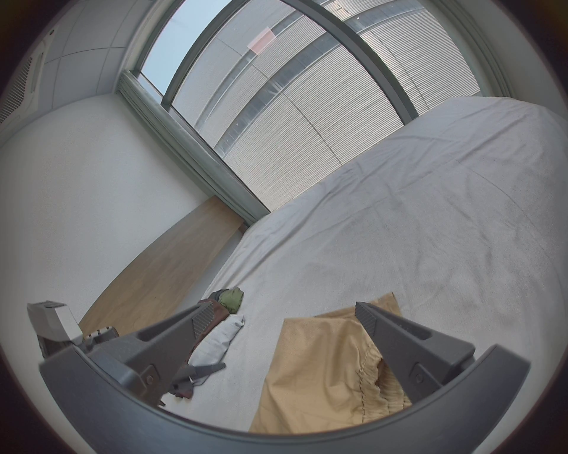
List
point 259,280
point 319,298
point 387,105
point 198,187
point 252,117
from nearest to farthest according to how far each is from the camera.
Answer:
point 319,298
point 259,280
point 387,105
point 252,117
point 198,187

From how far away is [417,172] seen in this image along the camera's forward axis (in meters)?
0.342

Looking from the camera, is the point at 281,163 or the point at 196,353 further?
the point at 281,163

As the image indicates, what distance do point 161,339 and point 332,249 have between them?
396 mm

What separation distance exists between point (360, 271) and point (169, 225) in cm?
125.1

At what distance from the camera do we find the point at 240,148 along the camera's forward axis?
3.914ft

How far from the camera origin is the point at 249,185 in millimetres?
1361

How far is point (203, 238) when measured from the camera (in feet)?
3.649

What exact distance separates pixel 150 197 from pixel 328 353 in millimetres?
1423

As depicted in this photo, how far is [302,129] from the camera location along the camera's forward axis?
0.994m

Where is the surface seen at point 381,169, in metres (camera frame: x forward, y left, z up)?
(0.514, -0.380, 0.222)

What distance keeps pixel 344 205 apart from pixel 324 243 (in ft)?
0.586

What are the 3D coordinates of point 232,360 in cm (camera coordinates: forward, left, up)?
(31.0, 13.3, -34.8)

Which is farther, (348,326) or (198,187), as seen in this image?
(198,187)

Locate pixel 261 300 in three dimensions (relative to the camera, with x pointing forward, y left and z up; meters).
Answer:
(0.441, 0.066, -0.225)

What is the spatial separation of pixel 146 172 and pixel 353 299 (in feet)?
5.299

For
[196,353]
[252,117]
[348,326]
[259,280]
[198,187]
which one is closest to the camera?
[348,326]

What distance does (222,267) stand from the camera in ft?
3.396

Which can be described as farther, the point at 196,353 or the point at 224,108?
the point at 224,108

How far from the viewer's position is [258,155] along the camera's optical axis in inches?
46.89

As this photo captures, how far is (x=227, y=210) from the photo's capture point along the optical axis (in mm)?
1397

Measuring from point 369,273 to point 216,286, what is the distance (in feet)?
2.735

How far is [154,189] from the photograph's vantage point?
1.011 metres
